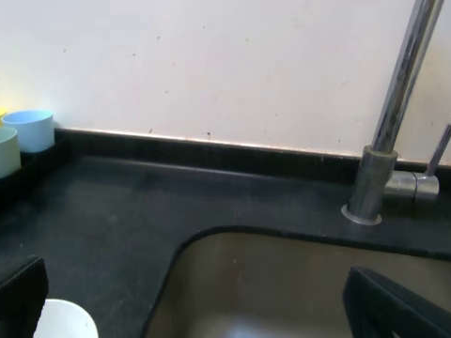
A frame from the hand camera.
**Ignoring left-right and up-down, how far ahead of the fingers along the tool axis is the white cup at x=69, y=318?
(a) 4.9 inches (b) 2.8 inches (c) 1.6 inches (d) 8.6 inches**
(c)

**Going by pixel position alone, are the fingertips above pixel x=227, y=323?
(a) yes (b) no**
(a)

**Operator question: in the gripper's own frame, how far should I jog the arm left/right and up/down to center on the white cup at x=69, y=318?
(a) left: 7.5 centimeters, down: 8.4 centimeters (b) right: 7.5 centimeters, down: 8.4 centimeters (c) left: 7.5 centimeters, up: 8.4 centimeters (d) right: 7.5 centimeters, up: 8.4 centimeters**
(a)

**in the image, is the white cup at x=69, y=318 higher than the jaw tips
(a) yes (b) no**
(b)

